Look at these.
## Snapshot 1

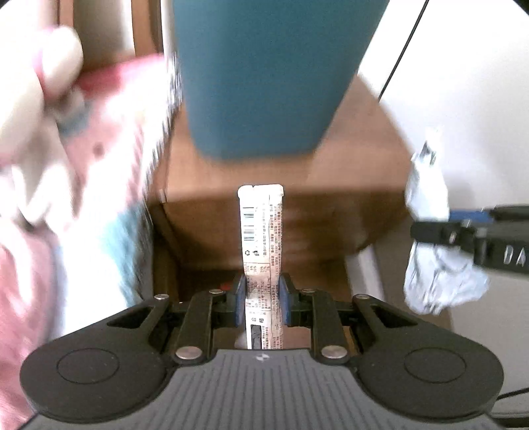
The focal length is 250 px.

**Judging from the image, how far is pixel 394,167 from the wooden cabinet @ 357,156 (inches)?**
3.1

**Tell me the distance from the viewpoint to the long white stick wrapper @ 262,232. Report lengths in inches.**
5.2

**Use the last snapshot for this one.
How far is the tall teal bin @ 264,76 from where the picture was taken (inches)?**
8.3

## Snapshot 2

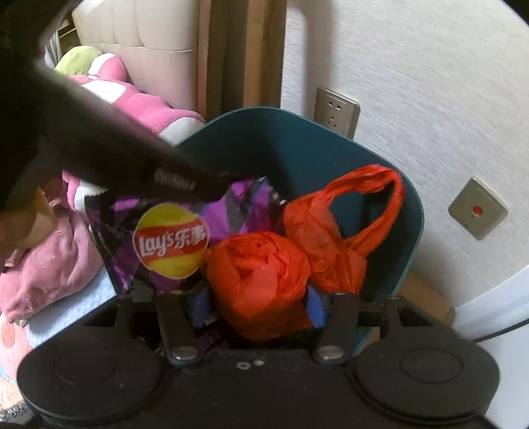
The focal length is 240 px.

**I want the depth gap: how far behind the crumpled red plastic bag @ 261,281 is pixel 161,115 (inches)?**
11.8

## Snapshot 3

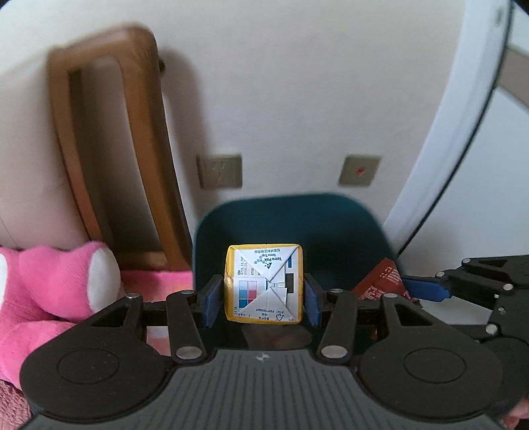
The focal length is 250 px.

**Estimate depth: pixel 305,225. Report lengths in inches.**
12.8

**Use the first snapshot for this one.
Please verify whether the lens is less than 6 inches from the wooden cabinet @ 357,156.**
no

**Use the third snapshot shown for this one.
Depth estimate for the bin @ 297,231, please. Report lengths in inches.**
13.0

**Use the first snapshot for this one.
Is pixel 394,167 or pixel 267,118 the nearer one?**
pixel 267,118

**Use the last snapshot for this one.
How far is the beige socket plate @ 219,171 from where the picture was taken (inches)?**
17.1

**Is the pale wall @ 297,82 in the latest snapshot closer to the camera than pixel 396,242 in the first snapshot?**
yes

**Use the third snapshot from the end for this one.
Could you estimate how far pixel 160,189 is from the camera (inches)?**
12.5

